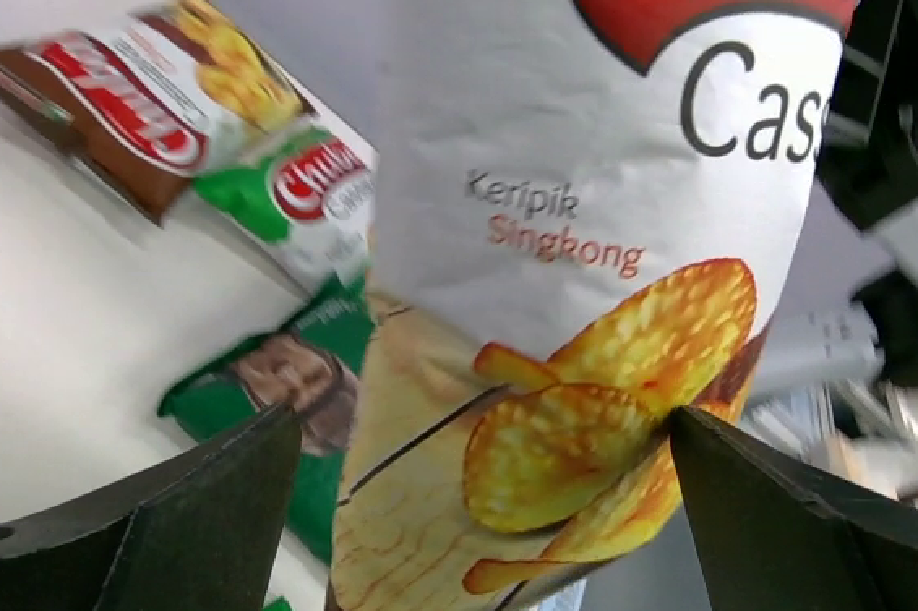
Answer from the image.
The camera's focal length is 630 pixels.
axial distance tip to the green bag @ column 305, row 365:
20.6 centimetres
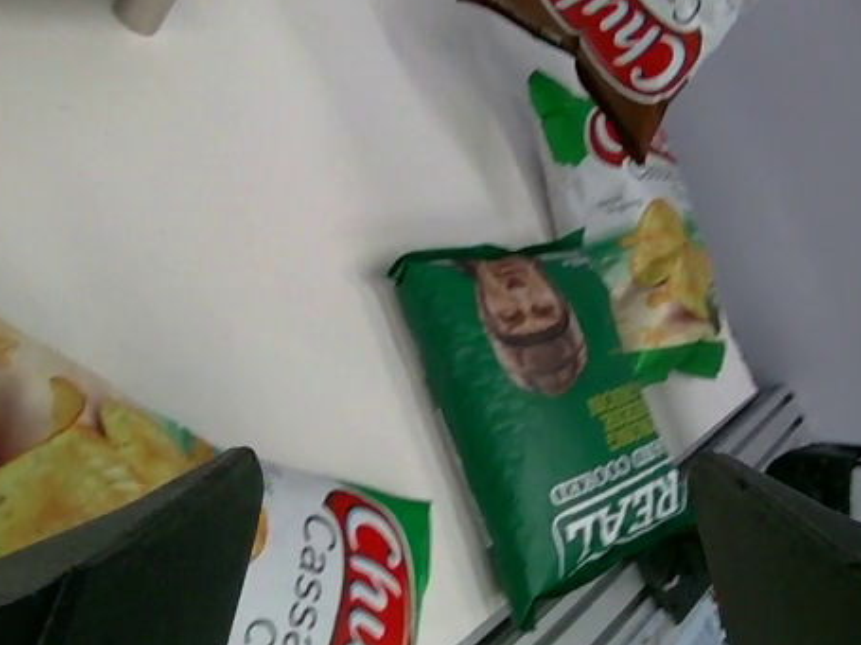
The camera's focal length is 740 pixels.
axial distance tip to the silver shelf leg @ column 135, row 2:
32.7 centimetres
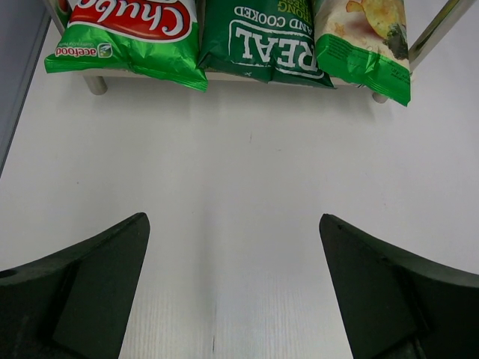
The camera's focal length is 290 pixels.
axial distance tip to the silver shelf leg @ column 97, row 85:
29.8 centimetres
